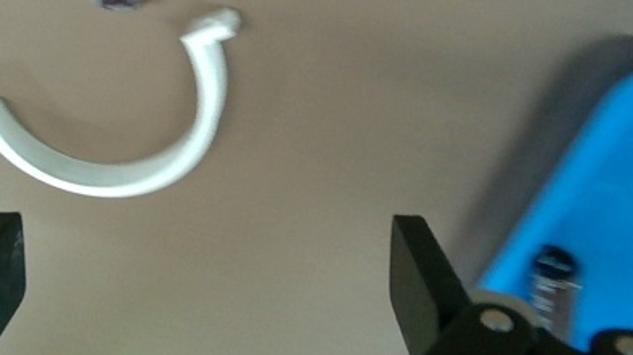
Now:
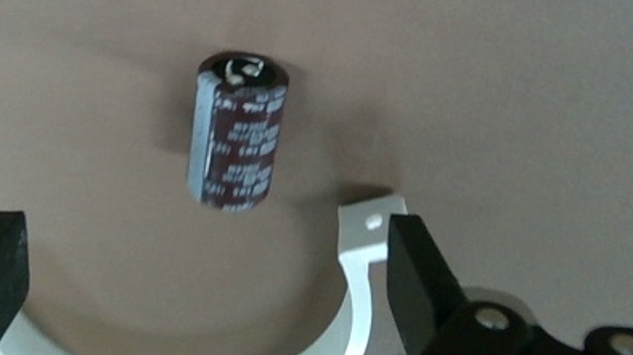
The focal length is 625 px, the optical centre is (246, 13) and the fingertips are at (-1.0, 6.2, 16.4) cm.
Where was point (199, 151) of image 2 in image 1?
out of view
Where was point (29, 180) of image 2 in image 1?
[6, 13]
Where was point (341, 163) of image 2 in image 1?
out of view
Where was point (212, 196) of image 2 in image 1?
[103, 0]
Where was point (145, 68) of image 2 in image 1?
out of view
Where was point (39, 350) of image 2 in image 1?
[24, 139]
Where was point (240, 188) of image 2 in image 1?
out of view
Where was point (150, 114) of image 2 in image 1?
out of view
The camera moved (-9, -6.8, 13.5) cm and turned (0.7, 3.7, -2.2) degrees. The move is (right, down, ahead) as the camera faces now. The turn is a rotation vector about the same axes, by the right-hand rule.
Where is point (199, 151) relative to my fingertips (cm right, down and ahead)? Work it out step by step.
In image 1: out of view, so can't triangulate
Depth ~ 20.7 cm
Right of the camera = (x - centre x) * depth / focal length = (199 - 246) * 20.7 / 625 = -1.6 cm
Down from the camera = (y - centre y) * depth / focal length = (151 - 13) * 20.7 / 625 = 4.6 cm
Offset = (right, down, depth) - fingertips = (-1.6, 4.6, 20.7) - (-1.0, 6.2, 16.4) = (-0.6, -1.6, 4.3) cm
Is that point where the fingertips would close? no
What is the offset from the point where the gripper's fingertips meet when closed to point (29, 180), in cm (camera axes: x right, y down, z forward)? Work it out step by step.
In image 1: (6, 13)
Lens distortion: small
Corrected for the turn = (6, 13) rotated by (-0.7, -3.7, 2.2) degrees = (-42, 10)
Parallax in y = 10 - 180 = -170 px
Pixels from centre = 10 - 13 = -3 px
Depth = (focal length * move down - pixels from centre * move ahead) / parallax = (625 * (-6.8) - (-3) * 13.5) / (-170) = (-4250 - (-40.5)) / (-170) = -4209.5 / (-170) = 24.8 cm
Right of the camera = (x - centre x) * depth / focal length = (29 - 246) * 24.8 / 625 = -8.6 cm
Down from the camera = (y - centre y) * depth / focal length = (180 - 13) * 24.8 / 625 = 6.6 cm
Offset = (right, down, depth) - fingertips = (-8.6, 6.6, 24.8) - (-1.0, 6.2, 16.4) = (-7.6, 0.4, 8.4) cm
Is that point where the fingertips would close? no
